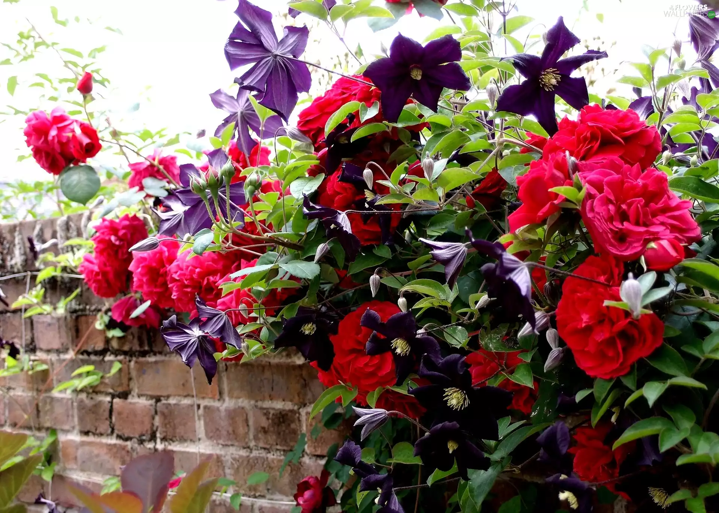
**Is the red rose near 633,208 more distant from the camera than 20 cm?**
Yes.

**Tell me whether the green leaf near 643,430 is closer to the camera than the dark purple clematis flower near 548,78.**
Yes.

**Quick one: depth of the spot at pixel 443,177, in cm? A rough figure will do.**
66

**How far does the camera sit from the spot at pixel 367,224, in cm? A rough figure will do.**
73

